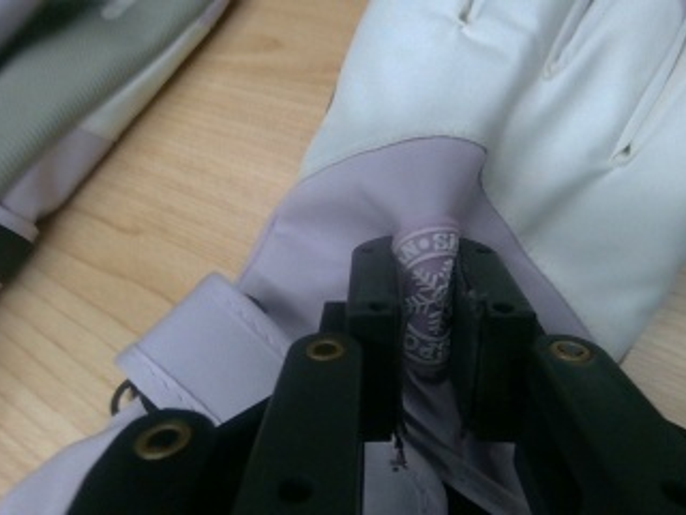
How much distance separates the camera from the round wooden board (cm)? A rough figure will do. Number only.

no round wooden board in this image

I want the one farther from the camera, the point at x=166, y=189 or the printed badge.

point at x=166, y=189

